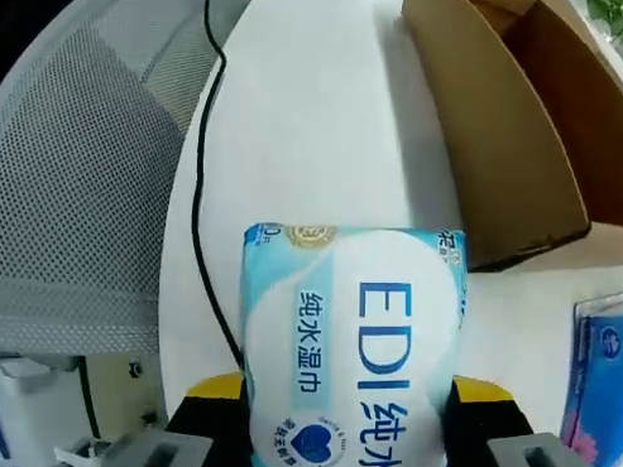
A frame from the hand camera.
- sensor-to-white table seen at (321, 102) distance: 0.178 metres
- camera-nearest of the spot at (508, 361) and the wipes pack seen at (353, 355): The wipes pack seen at (353, 355)
- distance camera to the box seen at (511, 115): 0.083 metres
- camera depth of the spot at (341, 264): 0.087 metres
- farther object (the spot at (560, 202) | the spot at (521, 163)): The spot at (521, 163)
